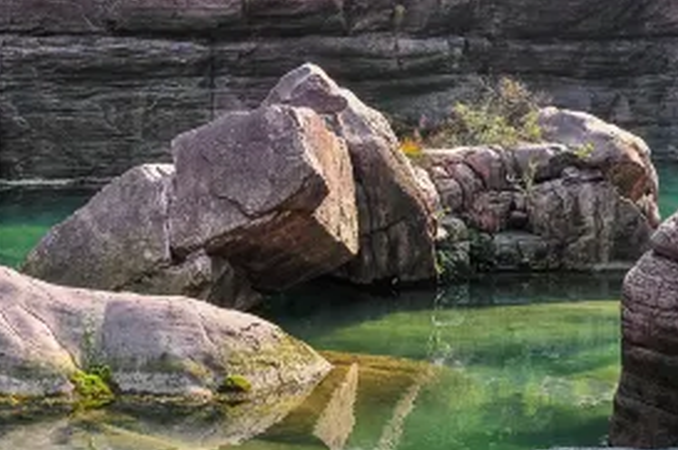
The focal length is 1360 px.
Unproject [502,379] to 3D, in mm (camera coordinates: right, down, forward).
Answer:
(1346, 1272, 11669)

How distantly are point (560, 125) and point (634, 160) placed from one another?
4.24ft

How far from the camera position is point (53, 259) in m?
12.6

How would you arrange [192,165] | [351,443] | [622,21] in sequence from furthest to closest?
1. [622,21]
2. [192,165]
3. [351,443]

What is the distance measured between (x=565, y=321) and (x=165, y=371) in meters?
5.40

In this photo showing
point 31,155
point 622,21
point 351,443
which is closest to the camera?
point 351,443

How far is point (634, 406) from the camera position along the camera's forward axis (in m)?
7.90

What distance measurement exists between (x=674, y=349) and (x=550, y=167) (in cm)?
938

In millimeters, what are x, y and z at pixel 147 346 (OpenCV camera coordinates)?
(-1423, 909, 10125)

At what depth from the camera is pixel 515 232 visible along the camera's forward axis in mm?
16882

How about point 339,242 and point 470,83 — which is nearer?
point 339,242

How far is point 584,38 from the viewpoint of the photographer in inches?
1211

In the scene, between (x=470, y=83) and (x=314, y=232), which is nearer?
(x=314, y=232)

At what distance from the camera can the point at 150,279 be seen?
1233 cm

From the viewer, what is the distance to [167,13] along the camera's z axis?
2620cm

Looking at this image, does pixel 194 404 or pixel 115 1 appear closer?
pixel 194 404

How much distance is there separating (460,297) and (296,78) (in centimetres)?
308

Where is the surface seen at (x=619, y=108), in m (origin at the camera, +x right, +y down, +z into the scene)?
(6.14, -2.60, 30.79)

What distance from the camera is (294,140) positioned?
503 inches

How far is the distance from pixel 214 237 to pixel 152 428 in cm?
358

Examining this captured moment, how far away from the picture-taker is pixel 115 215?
12839 mm

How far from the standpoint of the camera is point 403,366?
11.8 meters

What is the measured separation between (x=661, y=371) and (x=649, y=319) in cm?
29
